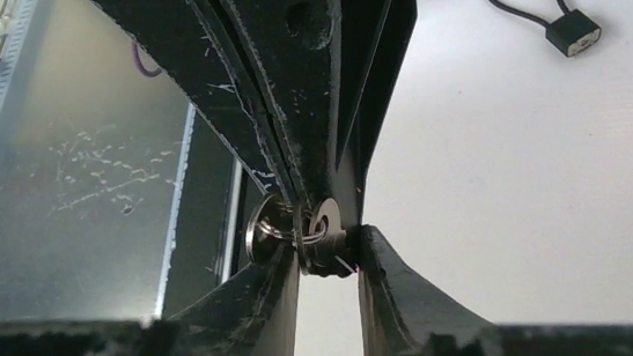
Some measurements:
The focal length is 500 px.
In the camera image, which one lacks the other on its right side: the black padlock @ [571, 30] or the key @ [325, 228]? the black padlock
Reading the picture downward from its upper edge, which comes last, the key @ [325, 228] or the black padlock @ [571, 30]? the key
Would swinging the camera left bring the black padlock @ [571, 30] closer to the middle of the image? no
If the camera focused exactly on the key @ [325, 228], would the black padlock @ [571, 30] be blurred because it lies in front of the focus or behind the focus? behind the focus
